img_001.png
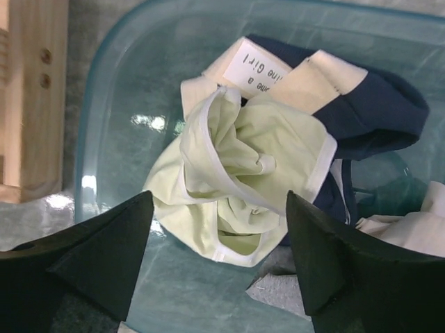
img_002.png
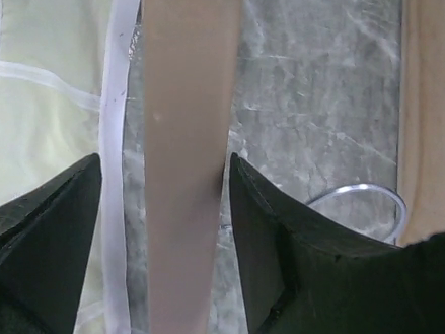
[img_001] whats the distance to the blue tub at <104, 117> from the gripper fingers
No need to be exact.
Approx. 4 inches
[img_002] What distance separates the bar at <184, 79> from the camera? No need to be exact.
Approx. 5 inches
